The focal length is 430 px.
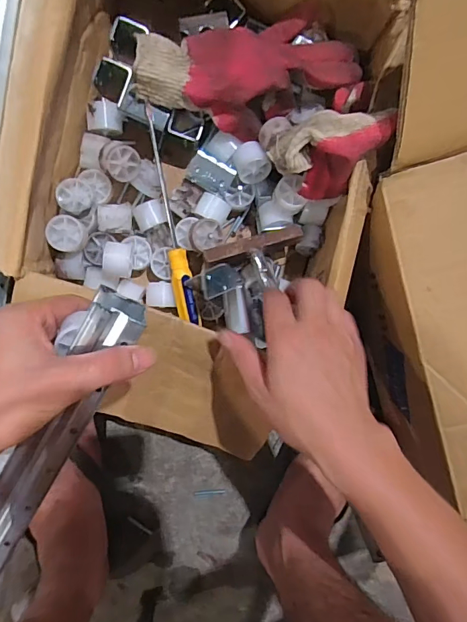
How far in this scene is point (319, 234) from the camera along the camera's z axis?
0.453 m

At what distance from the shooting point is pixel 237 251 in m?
0.428

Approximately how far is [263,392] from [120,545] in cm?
32.4

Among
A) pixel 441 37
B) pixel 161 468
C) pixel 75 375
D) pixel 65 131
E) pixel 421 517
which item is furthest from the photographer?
pixel 161 468

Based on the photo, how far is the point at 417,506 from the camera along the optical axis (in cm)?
28.5

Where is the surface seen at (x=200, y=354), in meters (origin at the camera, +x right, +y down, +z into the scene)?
(-0.030, 0.040, 0.392)

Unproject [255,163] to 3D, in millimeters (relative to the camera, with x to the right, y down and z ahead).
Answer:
(22, -150, 433)

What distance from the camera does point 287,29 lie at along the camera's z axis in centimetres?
41.2

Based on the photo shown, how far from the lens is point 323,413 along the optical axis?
0.979ft

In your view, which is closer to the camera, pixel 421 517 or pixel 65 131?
pixel 421 517

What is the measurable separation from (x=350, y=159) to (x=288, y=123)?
92mm

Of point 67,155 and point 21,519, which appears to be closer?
point 21,519

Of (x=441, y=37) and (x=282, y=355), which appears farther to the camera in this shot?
(x=441, y=37)

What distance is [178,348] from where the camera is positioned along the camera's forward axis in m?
0.390

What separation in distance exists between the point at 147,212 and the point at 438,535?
0.374 metres

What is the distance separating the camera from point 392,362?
1.391ft

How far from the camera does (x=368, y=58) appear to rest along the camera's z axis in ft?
1.510

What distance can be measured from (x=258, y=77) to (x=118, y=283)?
24.0 cm

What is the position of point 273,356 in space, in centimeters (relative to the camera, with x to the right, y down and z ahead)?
(2.9, 3.4, 31.6)

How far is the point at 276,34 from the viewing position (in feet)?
1.356

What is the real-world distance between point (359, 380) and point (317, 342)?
0.043 meters

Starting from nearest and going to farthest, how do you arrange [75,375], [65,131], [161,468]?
1. [75,375]
2. [65,131]
3. [161,468]

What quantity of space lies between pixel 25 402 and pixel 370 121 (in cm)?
32.5
